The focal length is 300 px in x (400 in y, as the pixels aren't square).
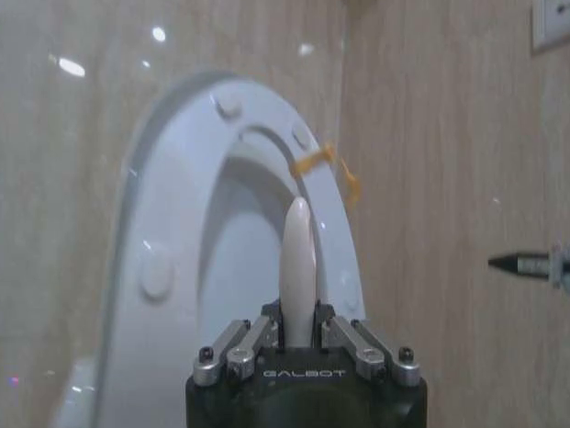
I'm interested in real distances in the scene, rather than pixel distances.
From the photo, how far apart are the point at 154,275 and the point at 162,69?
521 millimetres

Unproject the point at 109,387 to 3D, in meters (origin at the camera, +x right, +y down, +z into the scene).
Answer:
(-0.153, 0.113, 0.256)

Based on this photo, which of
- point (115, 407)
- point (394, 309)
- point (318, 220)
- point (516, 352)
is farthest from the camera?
point (394, 309)

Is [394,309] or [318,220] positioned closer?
[318,220]

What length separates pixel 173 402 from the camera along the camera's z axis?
0.943 ft

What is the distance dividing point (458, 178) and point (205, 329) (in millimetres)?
614

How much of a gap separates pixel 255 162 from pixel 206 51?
0.40 meters

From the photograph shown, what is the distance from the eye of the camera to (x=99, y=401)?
0.824ft

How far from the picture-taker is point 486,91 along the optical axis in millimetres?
678

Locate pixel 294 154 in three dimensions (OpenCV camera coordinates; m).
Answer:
(0.013, -0.073, 0.489)

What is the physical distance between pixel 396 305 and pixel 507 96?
43.2 centimetres

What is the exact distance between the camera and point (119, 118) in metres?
0.62

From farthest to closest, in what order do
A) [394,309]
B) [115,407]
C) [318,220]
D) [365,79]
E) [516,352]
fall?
[365,79] > [394,309] > [516,352] > [318,220] > [115,407]

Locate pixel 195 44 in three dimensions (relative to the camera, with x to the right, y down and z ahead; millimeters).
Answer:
(-227, -321, 755)

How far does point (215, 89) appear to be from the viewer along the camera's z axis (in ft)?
1.38

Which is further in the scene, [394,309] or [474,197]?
[394,309]

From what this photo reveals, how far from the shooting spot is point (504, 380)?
0.56m

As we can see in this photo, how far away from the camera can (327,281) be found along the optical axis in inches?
18.08

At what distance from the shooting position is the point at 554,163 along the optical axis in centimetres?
55.8

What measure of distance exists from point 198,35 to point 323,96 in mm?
437

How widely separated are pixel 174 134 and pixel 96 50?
38.3 centimetres

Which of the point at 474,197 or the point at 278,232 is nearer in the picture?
the point at 278,232

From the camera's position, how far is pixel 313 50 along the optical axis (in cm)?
100.6
